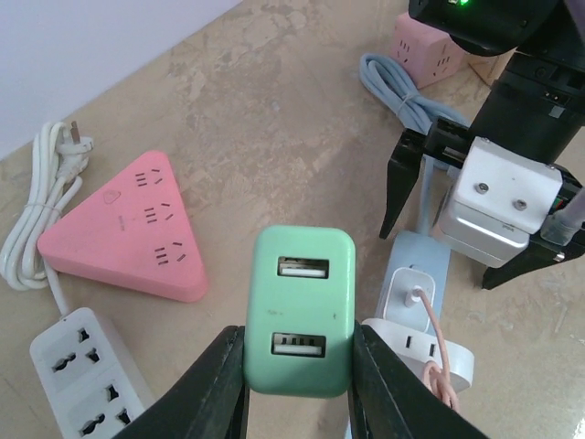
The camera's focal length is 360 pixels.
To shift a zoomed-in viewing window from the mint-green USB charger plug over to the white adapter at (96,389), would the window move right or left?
left
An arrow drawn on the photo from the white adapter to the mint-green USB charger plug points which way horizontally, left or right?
right
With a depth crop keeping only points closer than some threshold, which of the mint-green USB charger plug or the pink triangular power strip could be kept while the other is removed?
the mint-green USB charger plug
